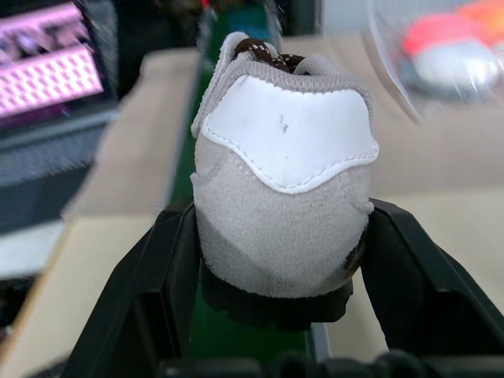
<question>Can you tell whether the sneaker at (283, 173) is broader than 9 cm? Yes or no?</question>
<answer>No.</answer>
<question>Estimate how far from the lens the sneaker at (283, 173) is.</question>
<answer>The sneaker at (283, 173) sits 7.6 cm from the camera.</answer>
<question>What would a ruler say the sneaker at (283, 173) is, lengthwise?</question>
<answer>The longest visible dimension of the sneaker at (283, 173) is 8.4 cm.</answer>
